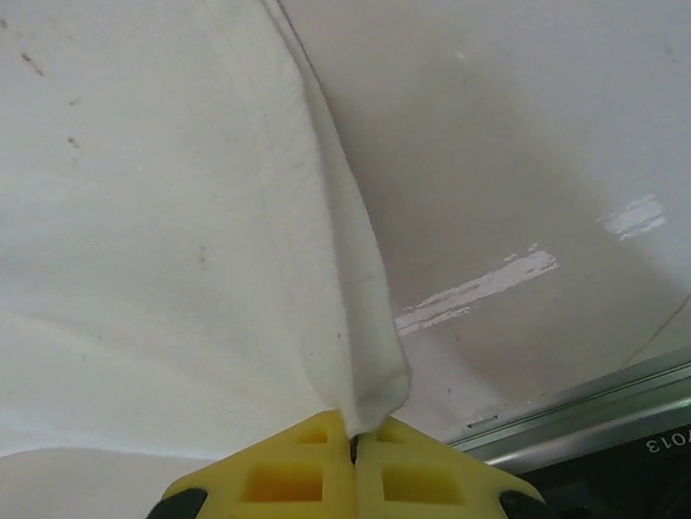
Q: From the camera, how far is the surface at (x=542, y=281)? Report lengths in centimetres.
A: Somewhere near 15.4 cm.
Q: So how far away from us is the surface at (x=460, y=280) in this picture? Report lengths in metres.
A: About 0.160 m from the camera.
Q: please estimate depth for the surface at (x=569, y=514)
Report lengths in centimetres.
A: Approximately 17.6 cm.
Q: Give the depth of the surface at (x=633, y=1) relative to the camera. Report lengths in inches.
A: Its depth is about 4.9 in.
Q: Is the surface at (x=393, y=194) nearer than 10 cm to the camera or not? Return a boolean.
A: False
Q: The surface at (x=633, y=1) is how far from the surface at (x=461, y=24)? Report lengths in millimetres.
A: The distance is about 44 mm.
